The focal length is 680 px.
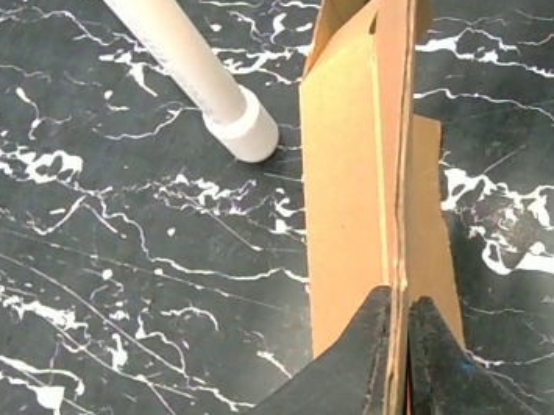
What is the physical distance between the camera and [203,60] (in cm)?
35.7

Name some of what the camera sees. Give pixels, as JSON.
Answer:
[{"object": "cardboard", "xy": [365, 172]}]

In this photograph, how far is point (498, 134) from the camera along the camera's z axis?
0.40 m

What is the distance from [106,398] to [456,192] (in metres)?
0.24

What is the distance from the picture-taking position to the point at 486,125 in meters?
0.40

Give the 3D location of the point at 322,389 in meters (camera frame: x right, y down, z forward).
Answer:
(0.006, 0.024, 0.089)

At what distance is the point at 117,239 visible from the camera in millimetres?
467

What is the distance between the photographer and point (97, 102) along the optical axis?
20.38 inches

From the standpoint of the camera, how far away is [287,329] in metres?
0.40

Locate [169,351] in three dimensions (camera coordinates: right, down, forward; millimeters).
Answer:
(-62, 87, 422)

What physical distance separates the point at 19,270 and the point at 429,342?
0.43m

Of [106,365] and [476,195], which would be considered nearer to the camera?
[476,195]

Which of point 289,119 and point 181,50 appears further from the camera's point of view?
point 289,119

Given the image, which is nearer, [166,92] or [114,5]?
[114,5]

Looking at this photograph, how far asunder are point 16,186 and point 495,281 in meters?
0.34

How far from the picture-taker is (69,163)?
0.51 meters

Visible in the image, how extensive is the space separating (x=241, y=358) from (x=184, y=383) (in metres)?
0.04

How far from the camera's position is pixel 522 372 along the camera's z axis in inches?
13.41
